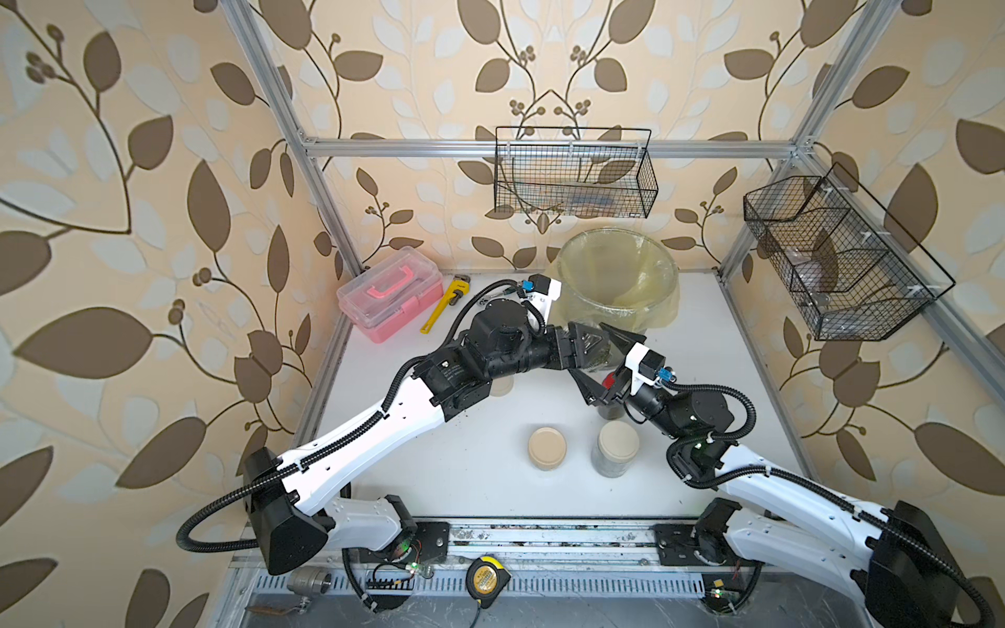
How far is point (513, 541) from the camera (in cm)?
77.0
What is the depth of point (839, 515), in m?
0.46
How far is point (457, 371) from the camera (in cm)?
49.9
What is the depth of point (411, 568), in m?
0.73
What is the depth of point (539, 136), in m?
0.93
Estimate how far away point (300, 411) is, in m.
0.98
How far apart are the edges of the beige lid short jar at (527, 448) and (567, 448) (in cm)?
8.5
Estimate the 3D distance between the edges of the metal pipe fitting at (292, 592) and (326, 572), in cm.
6.3
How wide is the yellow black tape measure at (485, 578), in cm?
7.1
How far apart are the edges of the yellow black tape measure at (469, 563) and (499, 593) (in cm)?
7.2
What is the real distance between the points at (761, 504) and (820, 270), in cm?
52.8
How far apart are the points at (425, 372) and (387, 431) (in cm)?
8.5
